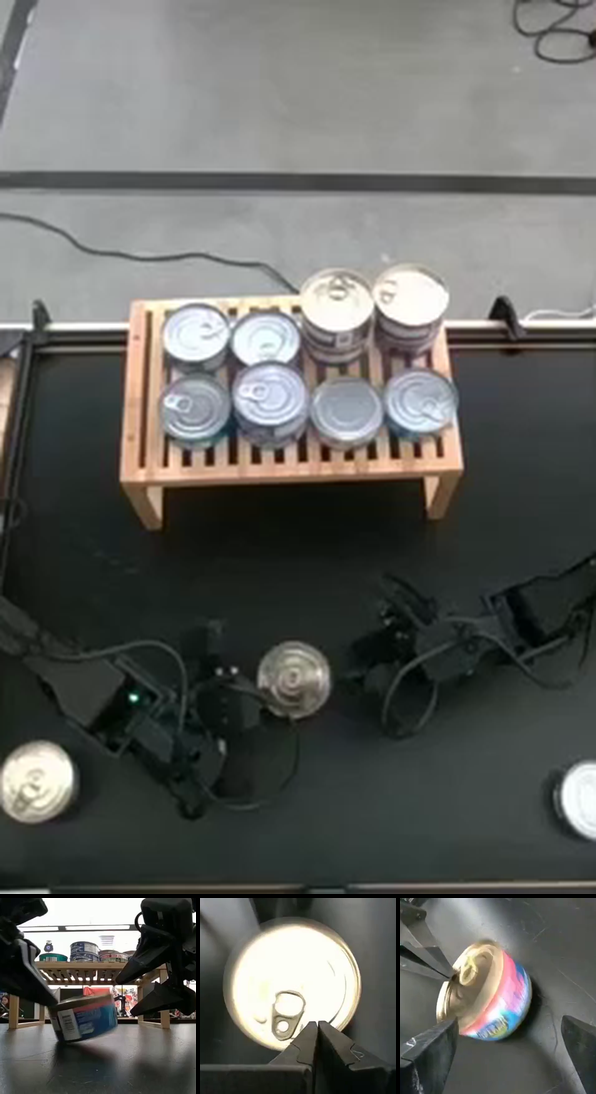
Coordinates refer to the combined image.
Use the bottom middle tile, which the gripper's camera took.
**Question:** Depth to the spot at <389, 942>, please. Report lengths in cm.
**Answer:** Around 16.3 centimetres.

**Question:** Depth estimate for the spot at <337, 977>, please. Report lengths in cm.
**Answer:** Close to 11.1 centimetres.

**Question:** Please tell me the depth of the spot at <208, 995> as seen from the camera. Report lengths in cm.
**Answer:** Estimated at 19.3 centimetres.

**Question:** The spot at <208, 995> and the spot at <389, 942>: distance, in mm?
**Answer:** Somewhere around 192 millimetres.

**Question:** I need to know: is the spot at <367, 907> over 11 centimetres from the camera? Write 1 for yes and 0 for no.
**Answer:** 1

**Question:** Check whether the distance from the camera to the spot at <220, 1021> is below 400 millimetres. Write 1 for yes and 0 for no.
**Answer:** 1

